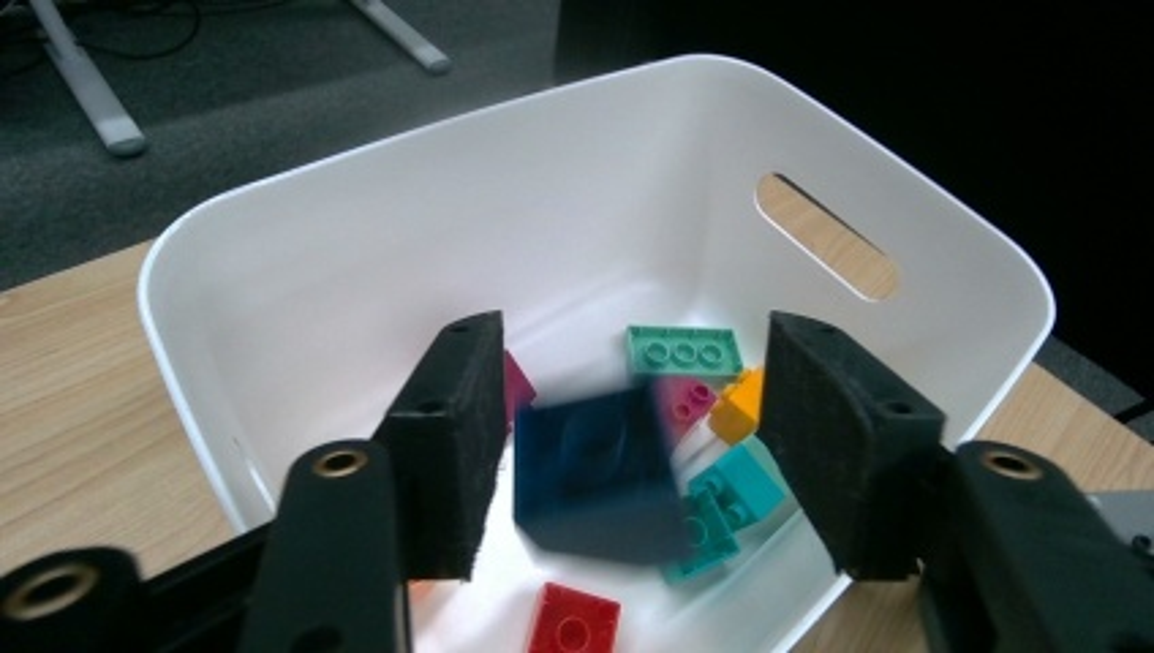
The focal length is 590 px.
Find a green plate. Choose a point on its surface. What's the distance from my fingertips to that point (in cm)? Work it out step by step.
Where the fingertips would meet: at (627, 366), depth ≈ 11.4 cm
Green plate: at (687, 352), depth ≈ 33.0 cm
Ahead = object depth - fingertip depth = 33.0 - 11.4 = 21.6 cm
Right of the fingertips ≈ 5.2 cm
Down from the fingertips ≈ 0.7 cm
Straight-line distance = √(ahead² + right² + down²) = √(21.6² + 5.2² + 0.7²) = 22.2 cm
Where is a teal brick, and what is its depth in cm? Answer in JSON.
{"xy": [736, 493], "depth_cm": 26.3}
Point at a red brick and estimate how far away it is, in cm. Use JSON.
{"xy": [575, 618], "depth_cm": 22.7}
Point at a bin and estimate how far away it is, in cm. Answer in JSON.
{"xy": [450, 205], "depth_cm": 23.2}
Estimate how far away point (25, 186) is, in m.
1.153
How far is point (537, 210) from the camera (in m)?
0.270
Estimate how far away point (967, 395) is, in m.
0.207
